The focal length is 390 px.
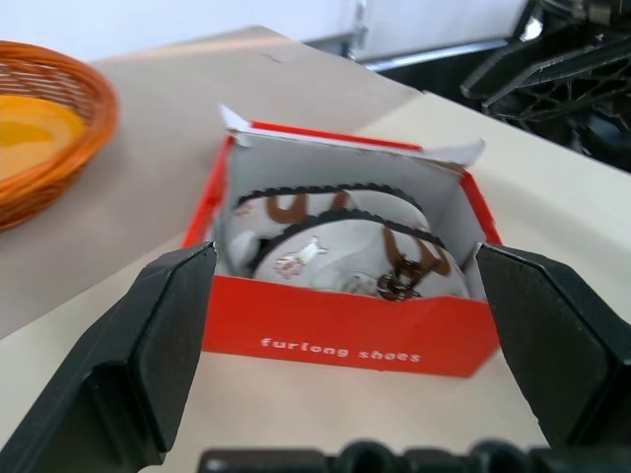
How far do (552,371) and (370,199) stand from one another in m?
0.227

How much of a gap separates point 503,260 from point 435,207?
0.837ft

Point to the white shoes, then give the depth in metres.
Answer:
(331, 258), 0.233 metres

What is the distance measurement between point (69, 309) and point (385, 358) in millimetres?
218

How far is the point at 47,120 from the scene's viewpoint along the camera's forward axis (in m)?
0.377

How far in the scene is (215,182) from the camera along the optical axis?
27.0 cm

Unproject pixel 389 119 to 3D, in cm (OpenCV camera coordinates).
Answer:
(11.0, -17.1, 55.9)

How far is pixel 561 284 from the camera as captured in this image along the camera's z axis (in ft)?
0.238

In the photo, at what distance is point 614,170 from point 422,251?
1.483ft

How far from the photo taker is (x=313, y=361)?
264 millimetres

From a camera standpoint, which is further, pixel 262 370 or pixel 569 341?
pixel 262 370

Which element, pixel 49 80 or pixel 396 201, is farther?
pixel 49 80

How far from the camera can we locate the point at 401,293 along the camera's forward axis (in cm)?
24.0

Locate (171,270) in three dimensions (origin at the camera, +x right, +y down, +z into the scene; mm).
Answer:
(-28, 6, 76)

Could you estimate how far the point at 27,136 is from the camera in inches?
14.53

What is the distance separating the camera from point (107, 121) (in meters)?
0.324

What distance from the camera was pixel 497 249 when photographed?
0.304 feet

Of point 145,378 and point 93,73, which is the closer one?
point 145,378
